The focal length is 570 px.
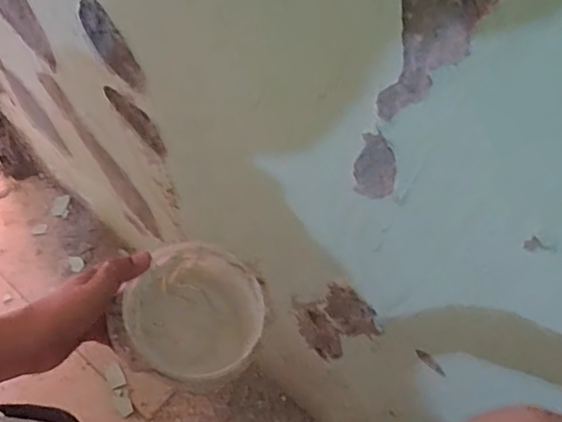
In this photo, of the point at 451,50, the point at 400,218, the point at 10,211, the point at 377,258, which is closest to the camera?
the point at 451,50

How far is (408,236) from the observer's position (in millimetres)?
533

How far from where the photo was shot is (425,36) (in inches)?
14.43

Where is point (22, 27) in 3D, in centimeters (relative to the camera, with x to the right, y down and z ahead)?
(-43.3, -30.7, 91.2)

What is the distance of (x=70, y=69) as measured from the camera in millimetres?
911

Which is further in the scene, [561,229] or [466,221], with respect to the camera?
[466,221]

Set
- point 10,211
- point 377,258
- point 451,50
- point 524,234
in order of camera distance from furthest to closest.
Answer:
point 10,211 → point 377,258 → point 524,234 → point 451,50

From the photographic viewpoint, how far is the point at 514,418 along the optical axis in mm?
380

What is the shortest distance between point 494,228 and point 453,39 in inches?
6.22

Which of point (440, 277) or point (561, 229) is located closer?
point (561, 229)

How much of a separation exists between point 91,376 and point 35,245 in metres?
0.394

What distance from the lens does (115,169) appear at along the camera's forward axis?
1.050 metres

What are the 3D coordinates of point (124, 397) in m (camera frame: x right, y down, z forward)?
(-0.380, 0.451, 1.336)

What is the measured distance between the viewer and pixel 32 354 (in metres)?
0.447

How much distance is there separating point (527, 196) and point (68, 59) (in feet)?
2.459

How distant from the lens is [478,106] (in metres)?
0.371

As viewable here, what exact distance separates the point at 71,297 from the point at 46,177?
1221 mm

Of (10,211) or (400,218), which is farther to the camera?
(10,211)

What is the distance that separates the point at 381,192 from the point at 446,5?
0.630 feet

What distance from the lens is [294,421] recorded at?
1325 millimetres

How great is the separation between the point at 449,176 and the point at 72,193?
1.316 meters

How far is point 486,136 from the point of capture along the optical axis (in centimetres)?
38.5

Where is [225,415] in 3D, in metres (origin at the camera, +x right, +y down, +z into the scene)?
(-0.134, 0.486, 1.337)
